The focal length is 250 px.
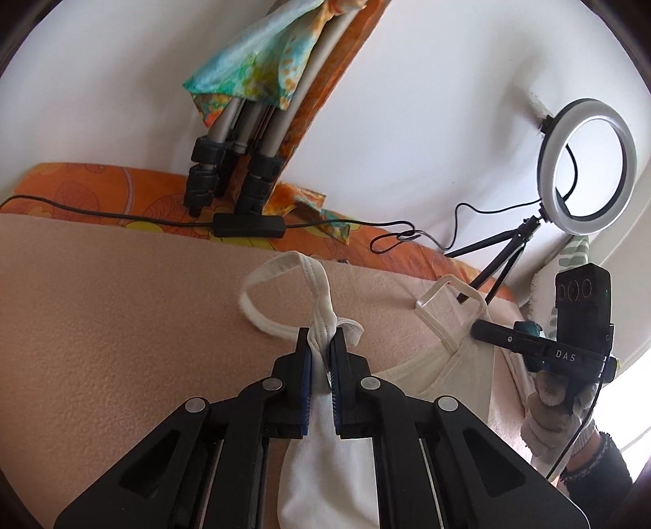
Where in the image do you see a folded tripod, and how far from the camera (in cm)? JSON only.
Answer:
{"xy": [228, 171], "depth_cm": 21.6}

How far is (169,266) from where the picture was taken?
0.165 meters

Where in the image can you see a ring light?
(586, 167)

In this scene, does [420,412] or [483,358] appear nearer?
[420,412]

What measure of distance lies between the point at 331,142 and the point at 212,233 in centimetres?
15.7

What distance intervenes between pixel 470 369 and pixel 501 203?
0.363 meters

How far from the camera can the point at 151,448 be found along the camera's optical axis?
4.1 cm

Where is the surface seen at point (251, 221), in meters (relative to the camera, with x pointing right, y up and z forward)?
(-0.064, 0.044, 0.221)

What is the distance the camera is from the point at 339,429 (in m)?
0.062

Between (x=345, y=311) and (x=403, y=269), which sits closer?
(x=345, y=311)

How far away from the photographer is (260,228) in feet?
0.729

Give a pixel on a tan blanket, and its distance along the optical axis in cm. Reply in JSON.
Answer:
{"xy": [122, 326], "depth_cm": 12.0}

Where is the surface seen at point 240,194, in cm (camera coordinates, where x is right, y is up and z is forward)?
(-7.3, 6.8, 21.2)

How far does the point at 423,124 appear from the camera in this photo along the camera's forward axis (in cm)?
24.0

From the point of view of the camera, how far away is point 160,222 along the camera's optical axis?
0.608 ft

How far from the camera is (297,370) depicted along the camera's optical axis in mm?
83

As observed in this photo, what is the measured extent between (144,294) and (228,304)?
6.4 centimetres

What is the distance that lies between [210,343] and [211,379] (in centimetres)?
2.4

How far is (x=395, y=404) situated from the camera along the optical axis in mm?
63

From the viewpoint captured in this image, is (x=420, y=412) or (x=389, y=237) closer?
(x=420, y=412)
